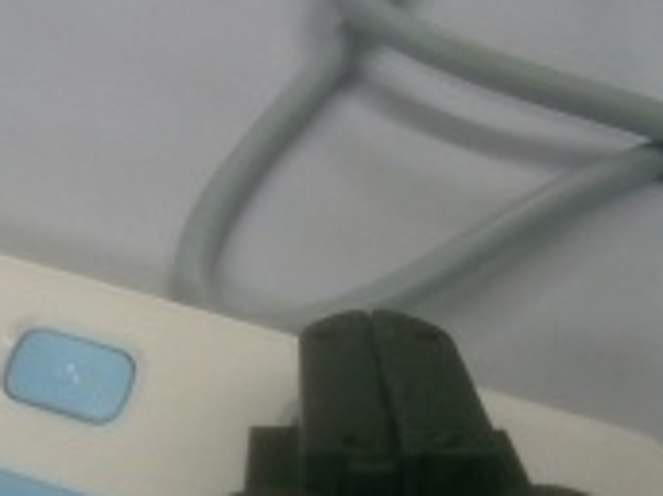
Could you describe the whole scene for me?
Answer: A grey cable loops across a pale grey surface behind a cream-coloured object with a rounded blue button-like part on it. The dark jaws of a gripper reach in from the bottom edge. The picture is rather blurry.
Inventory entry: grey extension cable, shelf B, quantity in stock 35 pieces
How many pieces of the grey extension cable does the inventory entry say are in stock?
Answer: The entry lists 35 pieces in stock.
what is distance of the point at (71, 373) to the camera
Use millimetres. Leave out the unit.
Answer: 119
Which one is less deep in the scene, the point at (463, 122) or the point at (5, 342)?
Answer: point at (5, 342)
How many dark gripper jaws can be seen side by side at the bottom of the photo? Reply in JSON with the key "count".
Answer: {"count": 2}
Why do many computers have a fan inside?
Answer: A fan moves air through the computer to carry heat away from its parts.
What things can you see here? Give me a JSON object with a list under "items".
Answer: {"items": ["grey cable", "cream-coloured object with blue parts", "dark gripper", "pale grey surface"]}
